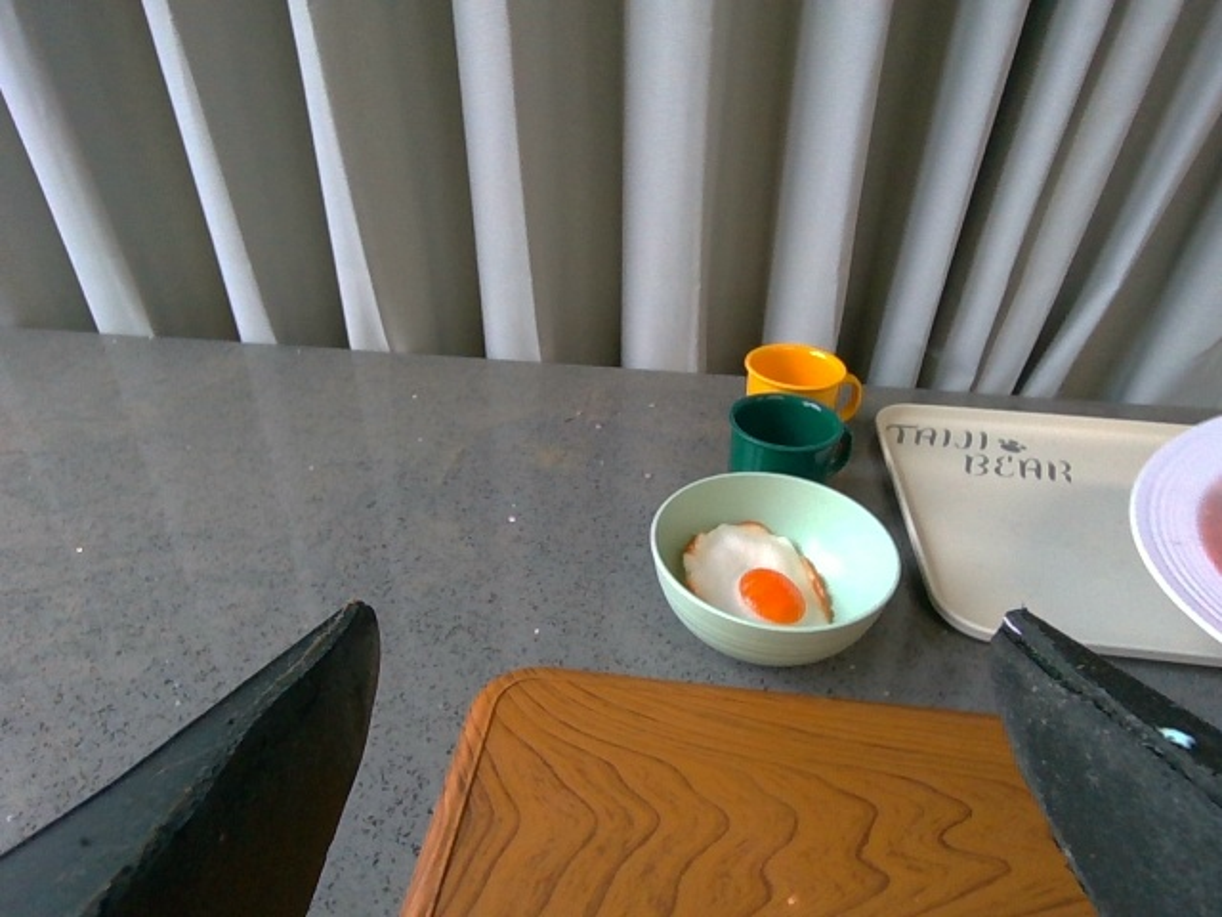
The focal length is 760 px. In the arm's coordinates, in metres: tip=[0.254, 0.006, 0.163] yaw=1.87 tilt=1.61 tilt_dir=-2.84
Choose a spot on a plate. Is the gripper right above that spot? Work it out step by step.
Plate: pixel (1177, 491)
Spot straight below the gripper: below the picture
Offset right in the picture ≈ 0.289 m
Offset up in the picture ≈ 0.258 m
Picture right, in the arm's axes = (cos(yaw), sin(yaw)) = (cos(1.87), sin(1.87)) = (-0.295, 0.956)
Picture up, in the arm's axes = (-sin(yaw), cos(yaw)) = (-0.956, -0.295)
Move = offset right × picture right + offset up × picture up = 0.289 × (-0.295, 0.956) + 0.258 × (-0.956, -0.295) = (-0.332, 0.200) m
Goal = tip + move = (0.254, 0.006) + (-0.332, 0.200) = (-0.078, 0.206) m
Length of the move = √((-0.332)² + 0.200²) = 0.388 m
Lined up (within 0.02 m)? 0.388 ≥ 0.02, so no
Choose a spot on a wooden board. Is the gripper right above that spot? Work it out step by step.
Wooden board: pixel (604, 793)
Spot straight below the gripper: below the picture
Offset right in the picture ≈ -0.004 m
Offset up in the picture ≈ 0.144 m
Picture right, in the arm's axes = (cos(yaw), sin(yaw)) = (cos(1.87), sin(1.87)) = (-0.295, 0.956)
Picture up, in the arm's axes = (-sin(yaw), cos(yaw)) = (-0.956, -0.295)
Move = offset right × picture right + offset up × picture up = -0.004 × (-0.295, 0.956) + 0.144 × (-0.956, -0.295) = (-0.136, -0.046) m
Goal = tip + move = (0.254, 0.006) + (-0.136, -0.046) = (0.118, -0.040) m
Length of the move = √((-0.136)² + (-0.046)²) = 0.144 m
Lined up (within 0.02 m)? 0.144 ≥ 0.02, so no
